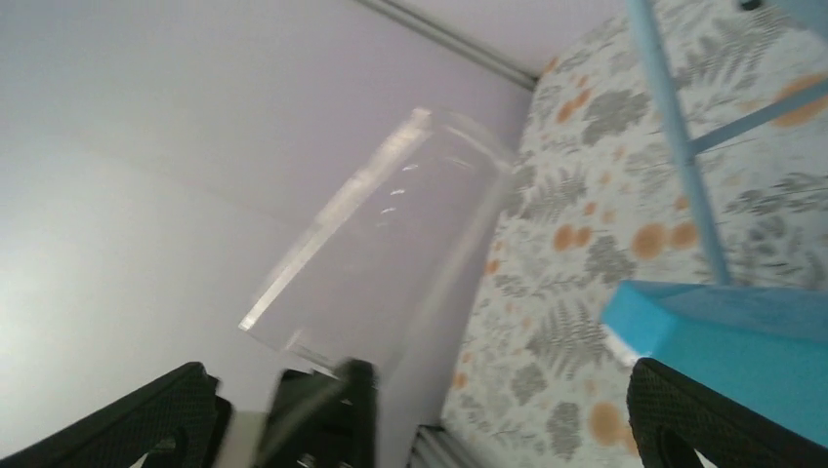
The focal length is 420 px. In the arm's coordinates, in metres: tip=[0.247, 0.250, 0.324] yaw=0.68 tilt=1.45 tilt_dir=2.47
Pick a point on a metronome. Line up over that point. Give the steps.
Metronome: pixel (723, 332)
Spot straight below the gripper: right of the picture
Gap right in the picture ≈ 0.006 m, ignoring height (the point only appears left of the landing spot because of the viewpoint)
Gap up in the picture ≈ 0.061 m
Picture right, in the arm's axes = (cos(yaw), sin(yaw)) = (cos(0.68), sin(0.68)) = (0.778, 0.629)
Picture up, in the arm's axes = (-sin(yaw), cos(yaw)) = (-0.629, 0.778)
Move = gap right × picture right + gap up × picture up = 0.006 × (0.778, 0.629) + 0.061 × (-0.629, 0.778) = (-0.034, 0.051) m
New position = tip + move = (0.247, 0.250) + (-0.034, 0.051) = (0.213, 0.301) m
Distance to move = √((-0.034)² + 0.051²) = 0.061 m
Lined up to begin with (within 0.02 m)? 0.061 ≥ 0.02, so no
